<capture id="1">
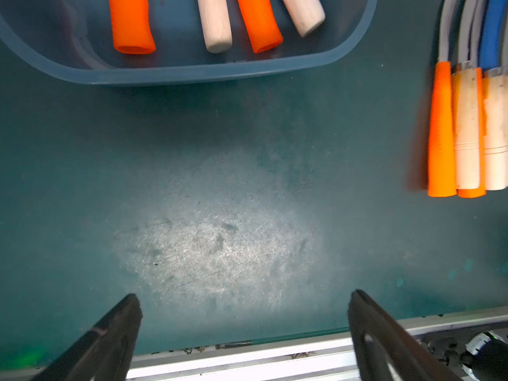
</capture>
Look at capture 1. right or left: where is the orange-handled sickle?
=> left
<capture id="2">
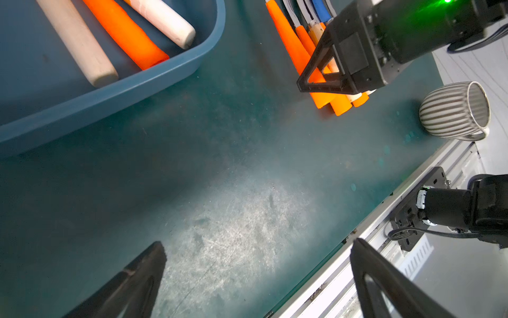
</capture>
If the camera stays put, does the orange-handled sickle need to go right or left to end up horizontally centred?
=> right
